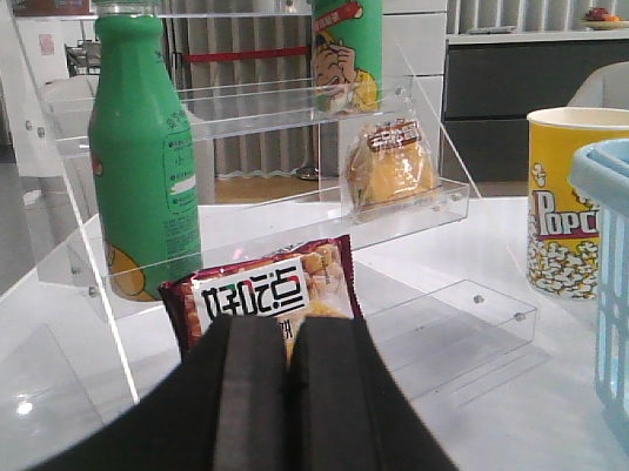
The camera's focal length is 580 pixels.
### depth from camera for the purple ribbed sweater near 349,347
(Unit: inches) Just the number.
no purple ribbed sweater visible

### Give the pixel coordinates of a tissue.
no tissue visible

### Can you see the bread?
yes

